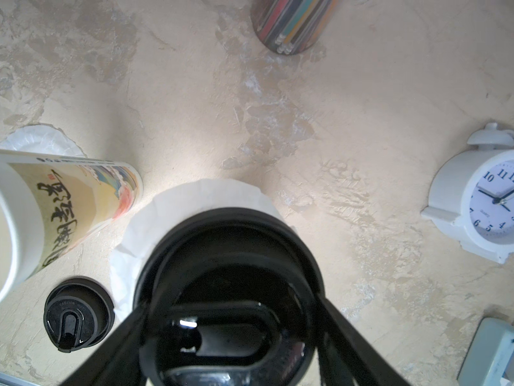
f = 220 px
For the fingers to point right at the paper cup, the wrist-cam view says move up.
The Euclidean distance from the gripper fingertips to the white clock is 12.9 inches.
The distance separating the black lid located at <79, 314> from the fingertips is 11.3 inches.
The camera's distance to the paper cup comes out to 4.3 inches.
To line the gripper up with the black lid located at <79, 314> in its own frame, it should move 7.9 inches left and 6.6 inches down.
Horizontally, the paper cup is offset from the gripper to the left.
